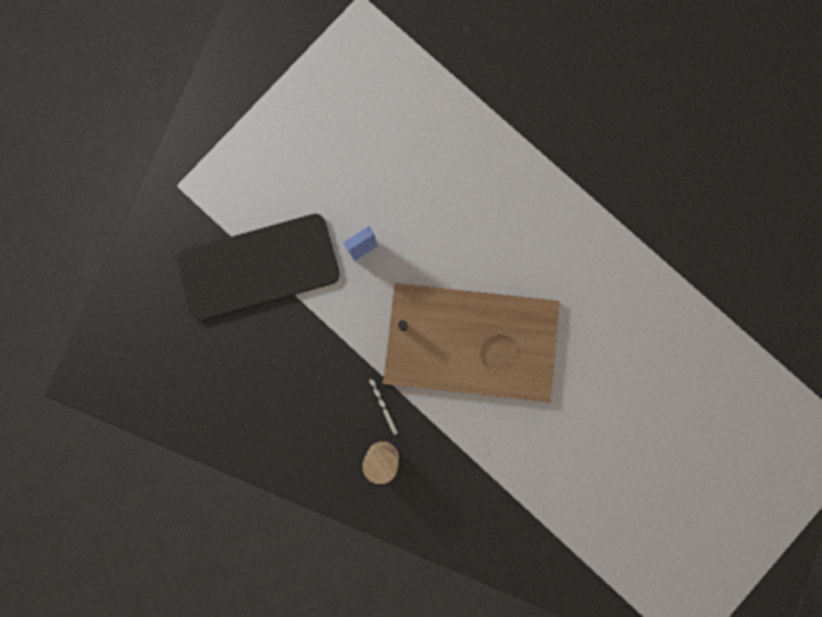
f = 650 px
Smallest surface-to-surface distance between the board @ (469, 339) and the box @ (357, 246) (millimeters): 41
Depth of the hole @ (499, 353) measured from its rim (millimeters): 5
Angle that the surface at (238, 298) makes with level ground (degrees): 1
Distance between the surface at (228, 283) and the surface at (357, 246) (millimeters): 145
